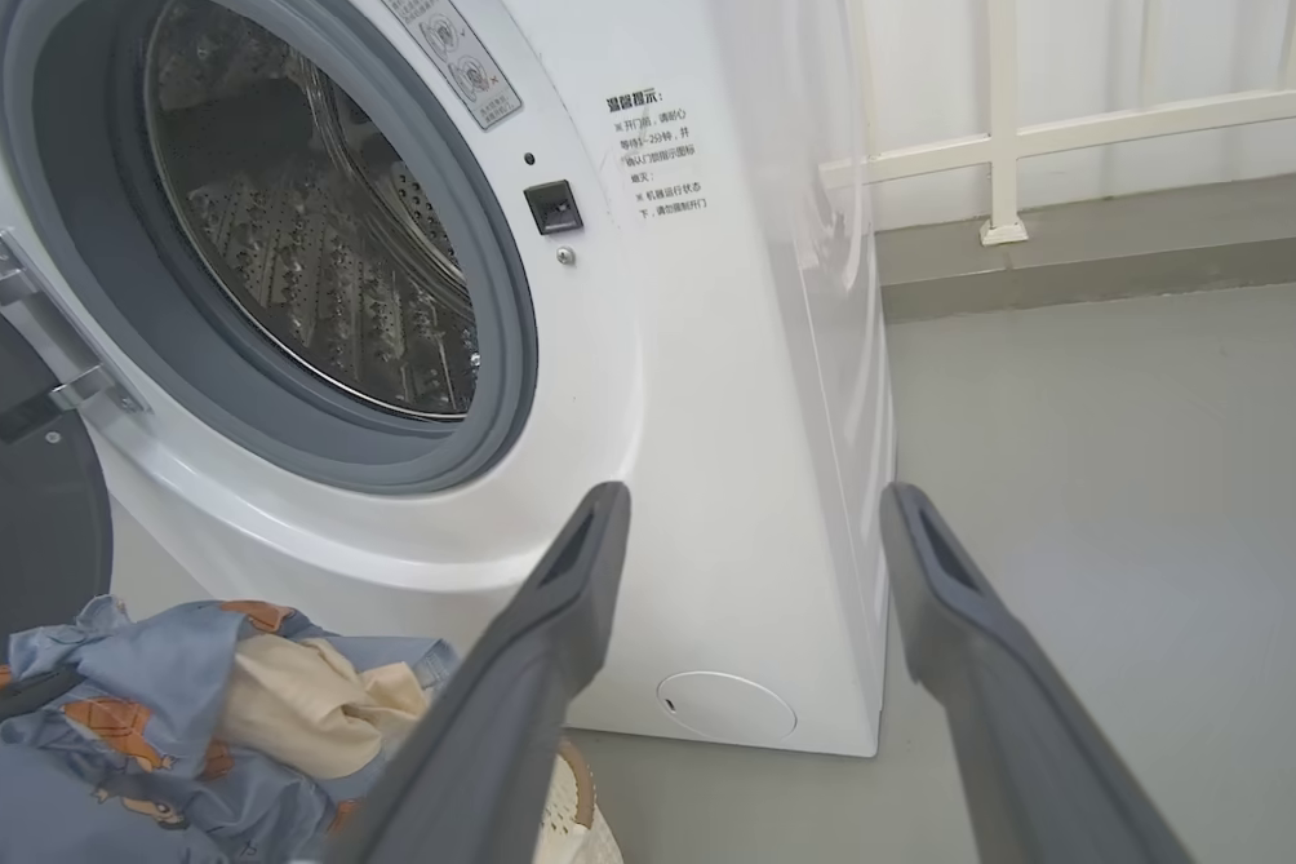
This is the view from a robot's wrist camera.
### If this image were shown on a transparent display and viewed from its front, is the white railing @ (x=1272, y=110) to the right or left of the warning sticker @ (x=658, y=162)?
right

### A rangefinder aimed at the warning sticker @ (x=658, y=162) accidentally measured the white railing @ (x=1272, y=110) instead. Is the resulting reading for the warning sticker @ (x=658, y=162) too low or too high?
too high

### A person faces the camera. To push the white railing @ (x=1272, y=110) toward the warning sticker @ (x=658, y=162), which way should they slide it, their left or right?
right

